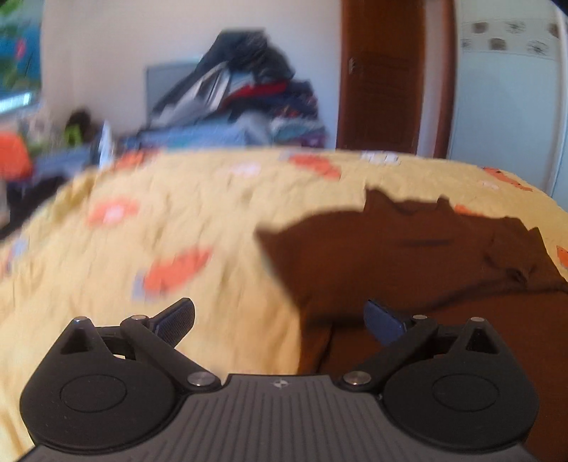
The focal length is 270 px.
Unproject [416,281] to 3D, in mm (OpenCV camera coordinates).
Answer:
(135, 44, 234)

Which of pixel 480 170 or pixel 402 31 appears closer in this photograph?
pixel 480 170

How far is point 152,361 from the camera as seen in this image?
0.07m

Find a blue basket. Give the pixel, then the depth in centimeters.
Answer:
[192, 137], 80.7 centimeters

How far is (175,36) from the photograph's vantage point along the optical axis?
1.70 metres

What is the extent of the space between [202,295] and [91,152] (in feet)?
2.65

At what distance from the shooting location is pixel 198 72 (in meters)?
1.61

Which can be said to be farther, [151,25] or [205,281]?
[151,25]

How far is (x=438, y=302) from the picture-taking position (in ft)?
0.67

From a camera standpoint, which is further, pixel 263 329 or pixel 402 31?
pixel 402 31

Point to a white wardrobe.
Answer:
(504,100)

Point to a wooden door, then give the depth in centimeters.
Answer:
[380,75], 199.8 centimeters

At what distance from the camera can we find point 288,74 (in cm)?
164.0

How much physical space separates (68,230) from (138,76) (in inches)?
93.02

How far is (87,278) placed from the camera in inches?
9.04

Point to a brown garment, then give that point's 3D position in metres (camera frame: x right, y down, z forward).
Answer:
(408, 256), at (0.142, 0.022, 0.269)

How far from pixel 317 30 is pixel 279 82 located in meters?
0.78

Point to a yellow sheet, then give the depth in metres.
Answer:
(199, 227), 0.316 metres

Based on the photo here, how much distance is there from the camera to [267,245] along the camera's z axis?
27.3 cm

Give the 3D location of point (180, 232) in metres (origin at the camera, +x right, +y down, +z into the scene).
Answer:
(-0.120, -0.005, 0.305)

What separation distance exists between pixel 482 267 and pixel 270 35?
2.34 metres

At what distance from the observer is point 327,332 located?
0.609 feet
